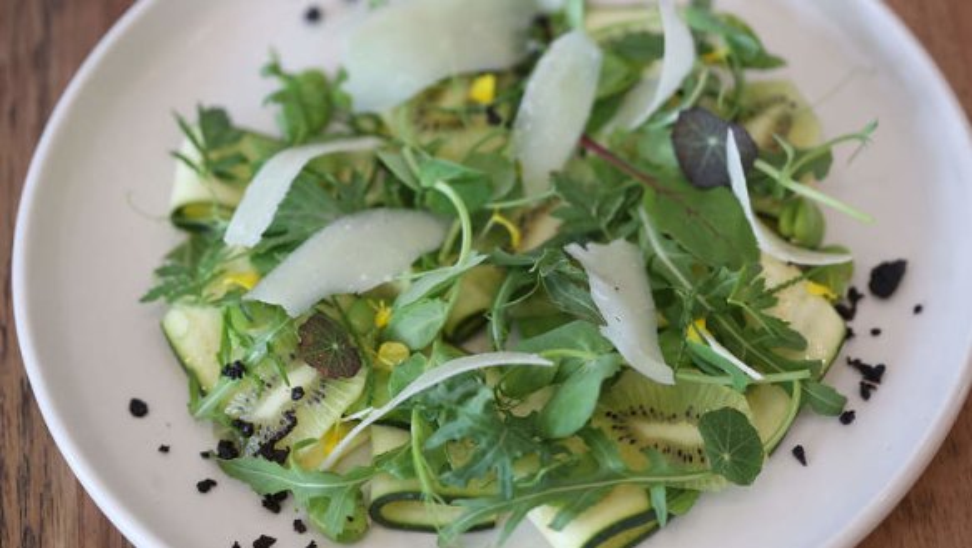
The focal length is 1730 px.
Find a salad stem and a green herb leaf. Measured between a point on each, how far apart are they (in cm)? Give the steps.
Salad stem: pixel (461, 220), depth ≈ 47.9 cm
Green herb leaf: pixel (703, 224), depth ≈ 49.1 cm
Difference in the image plane ≈ 6.8 cm
Depth difference = 49.1 − 47.9 = 1.2 cm
Straight-line distance = √(difference in the image plane² + depth difference²) = √(6.8² + 1.2²) = 6.9 cm
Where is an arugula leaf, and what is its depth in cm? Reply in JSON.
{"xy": [312, 490], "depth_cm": 45.0}
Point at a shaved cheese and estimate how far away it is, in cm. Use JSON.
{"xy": [433, 382], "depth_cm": 43.8}
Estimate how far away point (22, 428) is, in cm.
49.4
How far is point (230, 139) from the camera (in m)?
0.515
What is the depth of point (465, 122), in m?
0.529
